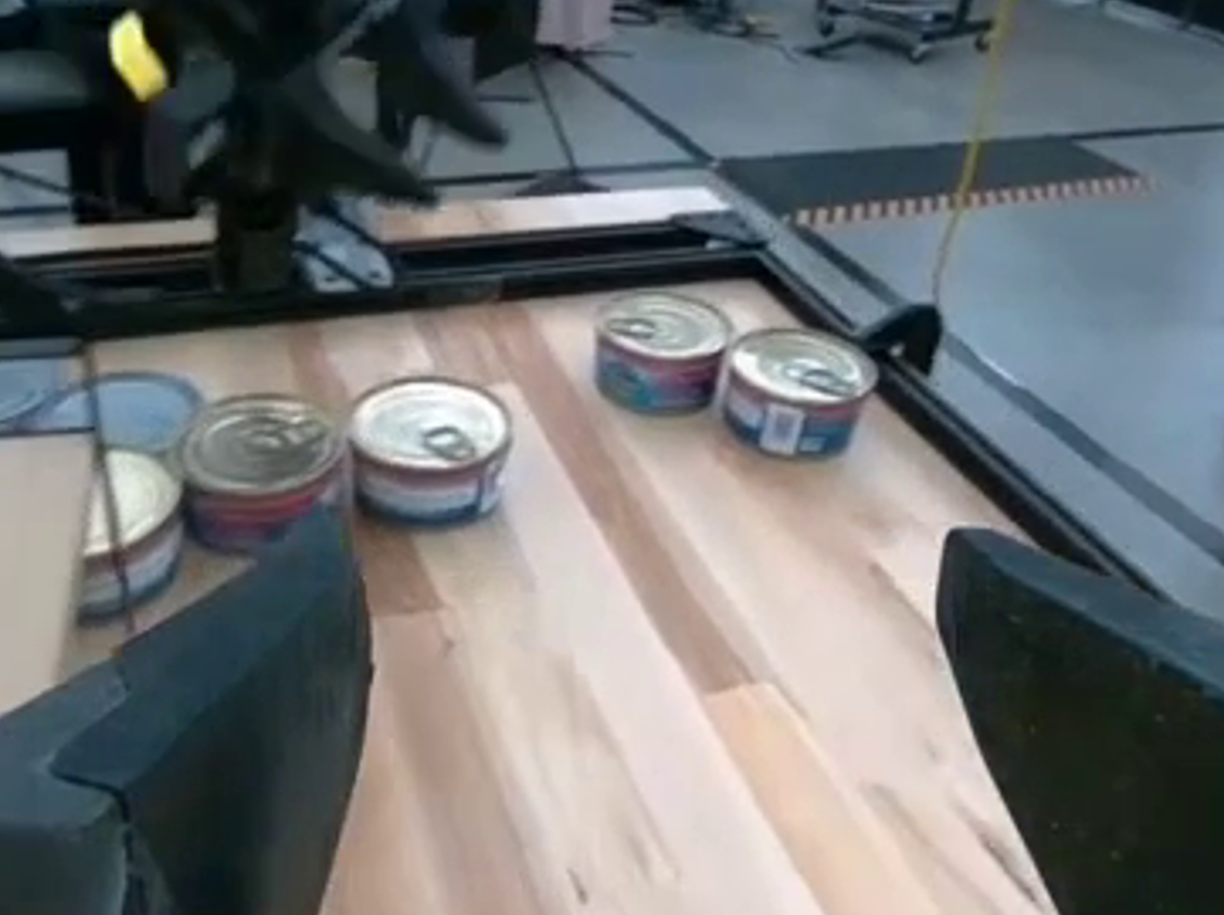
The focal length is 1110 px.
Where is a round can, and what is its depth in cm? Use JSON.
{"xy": [801, 377], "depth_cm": 64.3}
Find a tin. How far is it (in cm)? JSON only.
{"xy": [666, 333], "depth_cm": 68.3}
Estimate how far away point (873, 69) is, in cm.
452.2
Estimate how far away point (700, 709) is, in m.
0.479
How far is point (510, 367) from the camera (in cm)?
71.1
